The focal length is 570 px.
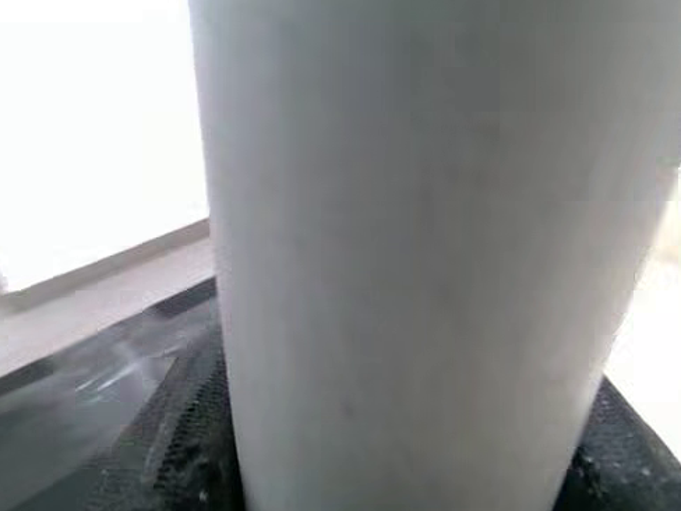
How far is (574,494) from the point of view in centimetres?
6.0

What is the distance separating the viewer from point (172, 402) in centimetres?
6.4

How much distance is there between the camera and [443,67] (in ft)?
0.130

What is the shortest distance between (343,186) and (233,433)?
3.3cm

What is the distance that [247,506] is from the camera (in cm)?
6.3

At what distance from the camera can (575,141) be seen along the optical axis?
43mm

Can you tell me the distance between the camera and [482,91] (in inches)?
1.59

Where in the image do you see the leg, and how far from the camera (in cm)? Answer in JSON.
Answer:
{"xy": [433, 212], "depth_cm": 4.5}

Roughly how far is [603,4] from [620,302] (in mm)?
28

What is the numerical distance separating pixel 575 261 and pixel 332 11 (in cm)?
2.9

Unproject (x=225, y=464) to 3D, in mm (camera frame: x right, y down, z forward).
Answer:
(-13, 23, 61)

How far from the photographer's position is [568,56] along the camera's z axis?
0.130ft

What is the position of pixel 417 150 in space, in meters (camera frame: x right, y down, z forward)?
(0.006, -0.008, 0.043)

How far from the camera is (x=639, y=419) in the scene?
6.5 centimetres

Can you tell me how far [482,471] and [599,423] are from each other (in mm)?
19
